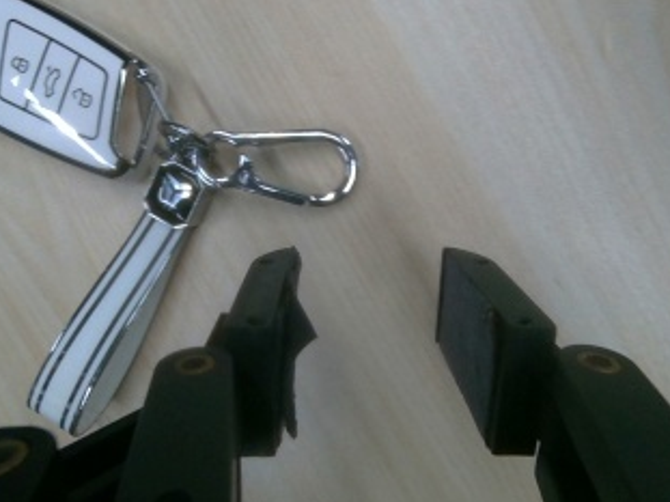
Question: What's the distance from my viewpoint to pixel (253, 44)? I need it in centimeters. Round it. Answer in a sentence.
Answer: I'd estimate 14 cm.

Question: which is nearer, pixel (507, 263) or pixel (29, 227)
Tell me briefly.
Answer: Pixel (507, 263), it seems.

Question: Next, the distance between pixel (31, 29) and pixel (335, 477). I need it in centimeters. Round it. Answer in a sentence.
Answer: It comes to 16 cm.

